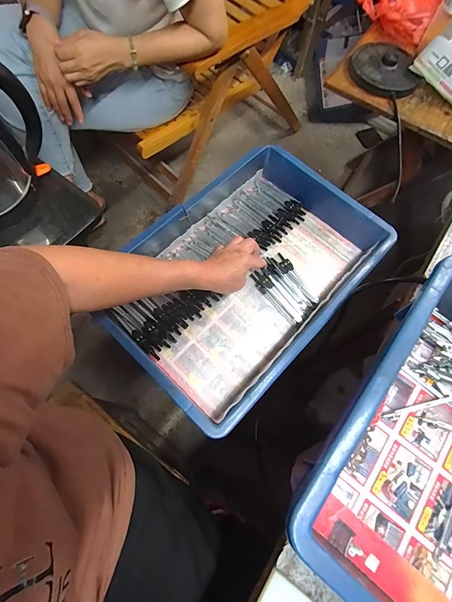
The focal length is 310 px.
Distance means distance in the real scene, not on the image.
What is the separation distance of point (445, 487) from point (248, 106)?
141.5 centimetres

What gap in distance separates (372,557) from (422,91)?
775mm

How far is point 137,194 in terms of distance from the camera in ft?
3.854

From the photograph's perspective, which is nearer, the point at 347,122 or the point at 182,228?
the point at 182,228

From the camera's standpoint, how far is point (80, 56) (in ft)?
1.874

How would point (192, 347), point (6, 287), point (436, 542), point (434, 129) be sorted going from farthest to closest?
point (434, 129), point (192, 347), point (436, 542), point (6, 287)

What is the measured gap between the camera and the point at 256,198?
1.911 feet

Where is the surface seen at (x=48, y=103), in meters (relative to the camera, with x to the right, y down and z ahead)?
(-0.392, -0.436, 0.676)

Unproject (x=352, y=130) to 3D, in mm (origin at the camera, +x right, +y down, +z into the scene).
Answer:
(526, -711, 1279)

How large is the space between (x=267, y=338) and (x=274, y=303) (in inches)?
2.43

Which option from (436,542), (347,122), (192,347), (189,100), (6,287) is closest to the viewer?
(6,287)

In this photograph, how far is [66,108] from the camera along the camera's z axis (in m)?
0.661

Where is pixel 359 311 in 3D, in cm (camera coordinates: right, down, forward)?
(23.7, 1.9, 54.8)

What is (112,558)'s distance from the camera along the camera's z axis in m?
0.295

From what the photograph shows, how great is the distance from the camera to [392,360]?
24.9 cm

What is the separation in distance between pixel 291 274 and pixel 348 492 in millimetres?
332

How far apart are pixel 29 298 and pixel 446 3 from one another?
86.0cm

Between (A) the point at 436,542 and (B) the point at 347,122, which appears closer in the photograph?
(A) the point at 436,542

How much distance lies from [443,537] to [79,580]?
0.312 m

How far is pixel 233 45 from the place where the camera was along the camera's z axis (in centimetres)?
69.2

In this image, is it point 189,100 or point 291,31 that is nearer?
point 189,100

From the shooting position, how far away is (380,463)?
28.4 centimetres

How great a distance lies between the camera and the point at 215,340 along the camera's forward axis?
0.487 m
